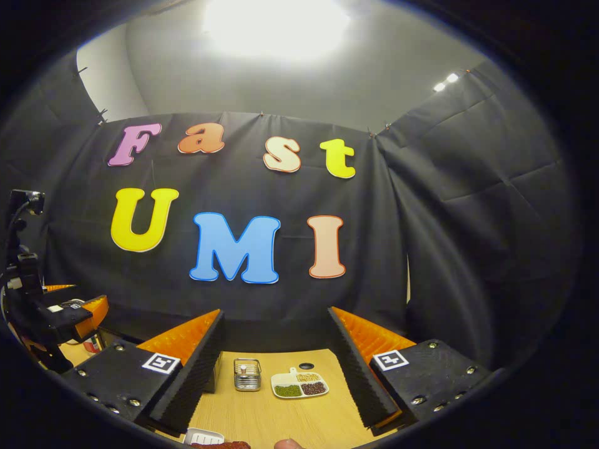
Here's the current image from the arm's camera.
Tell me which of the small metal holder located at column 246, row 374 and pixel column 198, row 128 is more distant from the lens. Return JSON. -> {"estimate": "pixel column 198, row 128"}
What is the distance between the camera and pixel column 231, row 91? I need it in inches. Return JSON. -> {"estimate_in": 65.3}
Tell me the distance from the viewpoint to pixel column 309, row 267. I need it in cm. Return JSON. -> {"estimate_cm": 77.5}
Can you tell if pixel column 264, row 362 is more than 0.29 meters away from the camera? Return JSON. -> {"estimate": true}
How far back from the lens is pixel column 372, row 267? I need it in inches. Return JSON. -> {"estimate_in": 32.1}
